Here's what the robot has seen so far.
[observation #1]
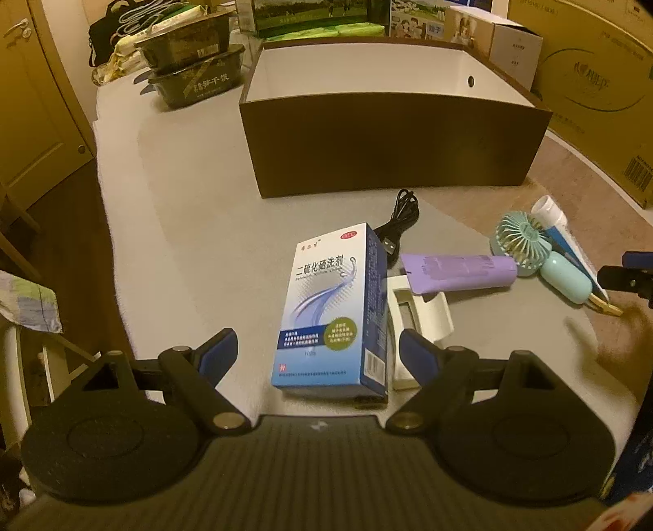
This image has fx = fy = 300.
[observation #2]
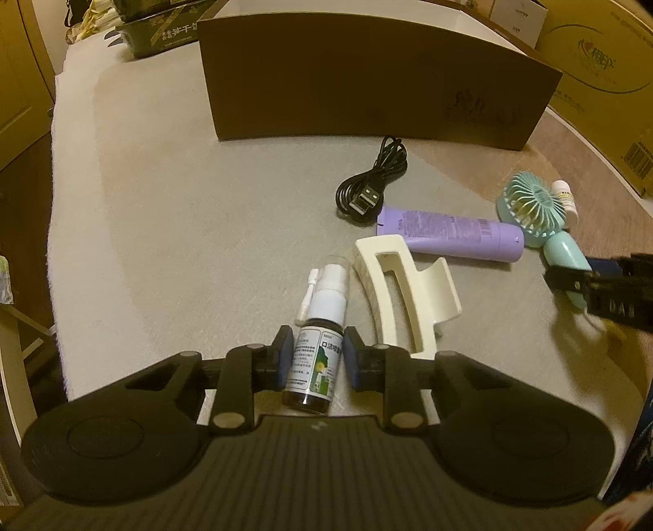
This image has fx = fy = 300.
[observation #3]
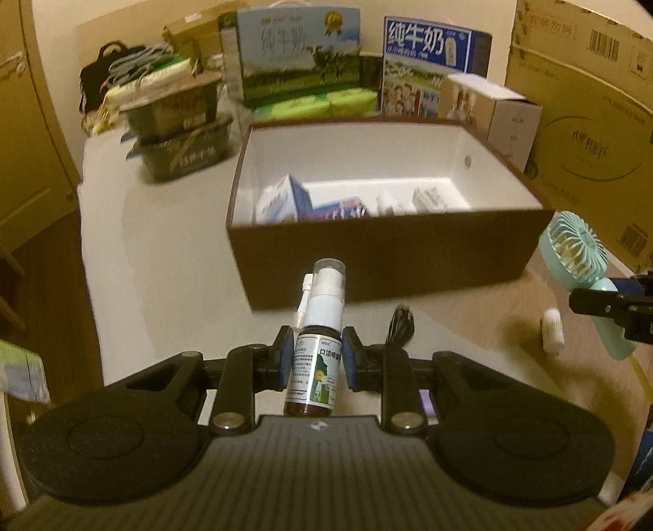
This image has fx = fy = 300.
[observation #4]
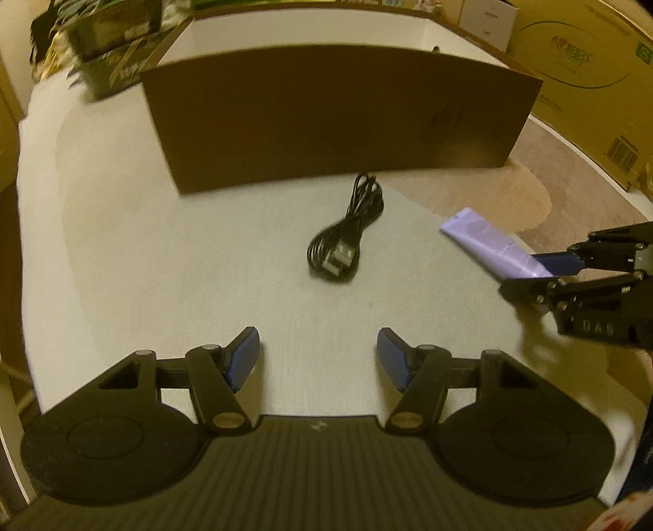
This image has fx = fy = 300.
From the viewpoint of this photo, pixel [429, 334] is 181 mm away.
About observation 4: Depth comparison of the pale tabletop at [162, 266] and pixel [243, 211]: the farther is pixel [243, 211].
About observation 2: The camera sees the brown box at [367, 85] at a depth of 220 mm.
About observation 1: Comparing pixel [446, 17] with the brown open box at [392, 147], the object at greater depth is pixel [446, 17].
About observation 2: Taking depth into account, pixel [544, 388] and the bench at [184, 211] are 295 mm apart.
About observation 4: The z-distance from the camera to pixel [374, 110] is 208 mm.
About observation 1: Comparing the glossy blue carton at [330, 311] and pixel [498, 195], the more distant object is pixel [498, 195].
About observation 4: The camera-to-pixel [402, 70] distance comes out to 181 mm.
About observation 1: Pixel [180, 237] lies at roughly 309 mm from the camera.
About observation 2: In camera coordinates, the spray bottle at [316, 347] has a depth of 136 mm.
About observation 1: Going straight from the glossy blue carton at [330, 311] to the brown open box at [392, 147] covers 184 mm.
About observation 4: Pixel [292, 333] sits 179 mm from the camera.
